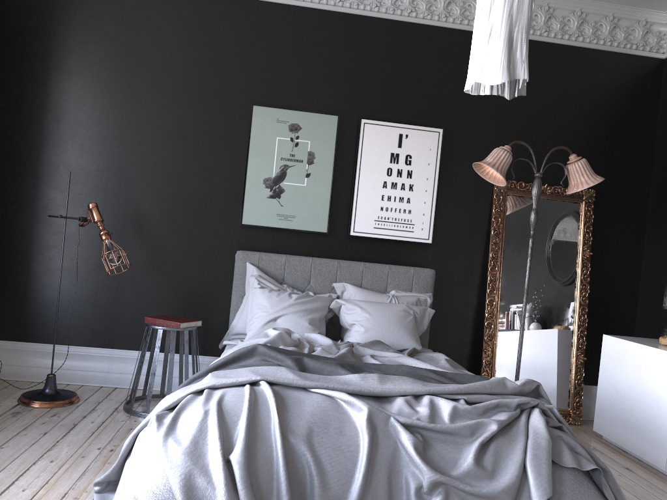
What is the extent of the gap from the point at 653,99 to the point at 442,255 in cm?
256

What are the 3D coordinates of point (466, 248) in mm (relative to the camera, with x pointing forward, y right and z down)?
(5388, 1243, -123)

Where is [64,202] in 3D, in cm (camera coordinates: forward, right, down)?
(499, -232, -51)

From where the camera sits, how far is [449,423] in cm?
271

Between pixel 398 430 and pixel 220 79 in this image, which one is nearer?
pixel 398 430

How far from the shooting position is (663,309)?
206 inches

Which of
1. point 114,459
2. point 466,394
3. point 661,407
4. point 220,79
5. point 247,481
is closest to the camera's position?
point 247,481

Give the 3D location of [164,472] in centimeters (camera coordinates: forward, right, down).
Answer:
(238, -70, 87)

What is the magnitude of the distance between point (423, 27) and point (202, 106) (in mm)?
2129

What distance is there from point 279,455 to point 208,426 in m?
0.35

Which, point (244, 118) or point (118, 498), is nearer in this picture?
point (118, 498)

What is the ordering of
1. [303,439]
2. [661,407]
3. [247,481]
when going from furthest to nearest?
[661,407] → [303,439] → [247,481]

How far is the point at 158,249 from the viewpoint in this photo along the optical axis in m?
5.08

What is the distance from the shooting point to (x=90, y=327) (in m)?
5.04

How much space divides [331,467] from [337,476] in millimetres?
45

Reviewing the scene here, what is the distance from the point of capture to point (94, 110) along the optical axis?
16.4ft

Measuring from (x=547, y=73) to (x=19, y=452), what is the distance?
523cm

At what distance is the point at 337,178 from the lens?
17.2 ft

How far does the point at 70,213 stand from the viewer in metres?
5.00

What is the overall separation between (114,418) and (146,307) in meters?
1.16

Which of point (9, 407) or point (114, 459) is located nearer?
point (114, 459)

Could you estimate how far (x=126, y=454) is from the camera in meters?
2.86

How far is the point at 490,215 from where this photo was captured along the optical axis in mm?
5407
